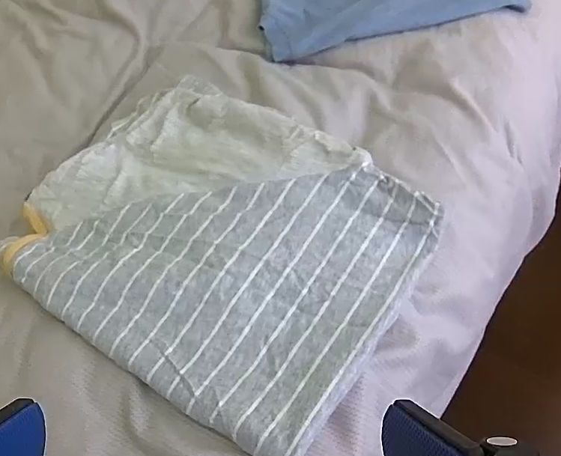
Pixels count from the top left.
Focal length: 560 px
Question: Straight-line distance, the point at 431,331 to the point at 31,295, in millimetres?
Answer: around 331 millimetres

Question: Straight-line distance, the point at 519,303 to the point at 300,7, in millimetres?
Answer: around 662 millimetres

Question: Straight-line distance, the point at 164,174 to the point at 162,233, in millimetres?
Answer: around 71 millimetres

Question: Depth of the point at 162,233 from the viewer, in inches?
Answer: around 17.0 inches

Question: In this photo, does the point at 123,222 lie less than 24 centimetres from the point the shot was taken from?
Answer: no

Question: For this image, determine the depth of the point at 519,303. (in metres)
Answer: around 0.954 metres

